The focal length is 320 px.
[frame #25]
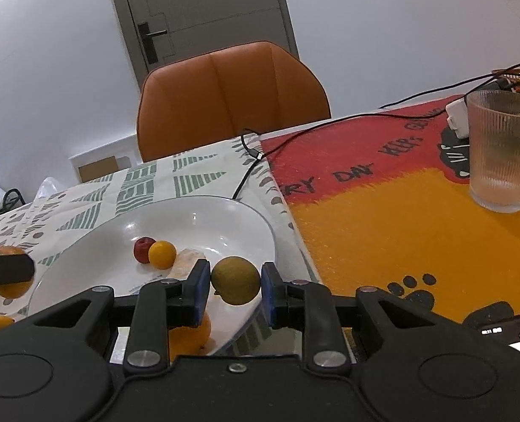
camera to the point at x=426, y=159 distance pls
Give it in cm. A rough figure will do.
35
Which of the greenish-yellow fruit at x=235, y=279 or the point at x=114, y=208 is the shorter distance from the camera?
greenish-yellow fruit at x=235, y=279
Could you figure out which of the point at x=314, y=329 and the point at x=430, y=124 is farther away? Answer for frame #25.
point at x=430, y=124
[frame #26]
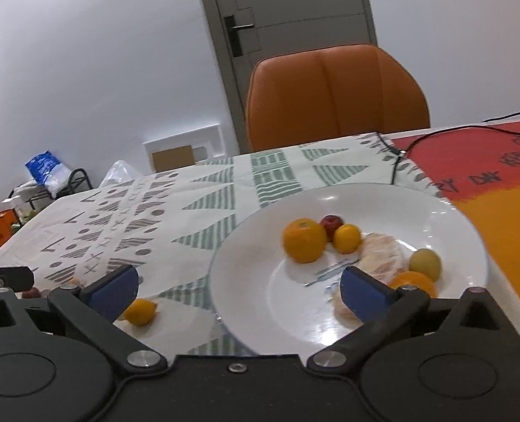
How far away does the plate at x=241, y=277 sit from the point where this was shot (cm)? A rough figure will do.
24
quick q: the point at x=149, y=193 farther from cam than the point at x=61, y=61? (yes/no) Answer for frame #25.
No
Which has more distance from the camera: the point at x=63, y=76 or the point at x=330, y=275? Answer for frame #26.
point at x=63, y=76
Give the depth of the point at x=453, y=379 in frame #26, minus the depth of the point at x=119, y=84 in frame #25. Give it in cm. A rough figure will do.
-143
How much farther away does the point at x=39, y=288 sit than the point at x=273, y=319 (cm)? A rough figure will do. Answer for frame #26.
8
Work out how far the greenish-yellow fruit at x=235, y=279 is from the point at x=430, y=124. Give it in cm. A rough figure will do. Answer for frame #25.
46
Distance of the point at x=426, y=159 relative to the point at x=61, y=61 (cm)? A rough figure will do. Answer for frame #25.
177
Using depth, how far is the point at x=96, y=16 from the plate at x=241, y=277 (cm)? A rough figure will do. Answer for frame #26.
184
